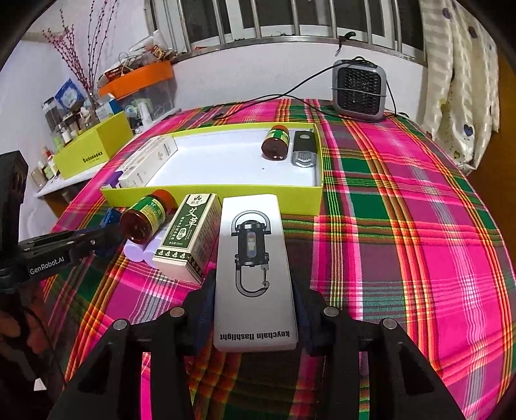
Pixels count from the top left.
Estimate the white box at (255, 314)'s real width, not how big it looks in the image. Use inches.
1.6 in
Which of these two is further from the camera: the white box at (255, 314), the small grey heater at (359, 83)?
The small grey heater
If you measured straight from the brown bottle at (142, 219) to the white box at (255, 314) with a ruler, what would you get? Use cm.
11.6 cm
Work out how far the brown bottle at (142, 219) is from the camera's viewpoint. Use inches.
5.7 in
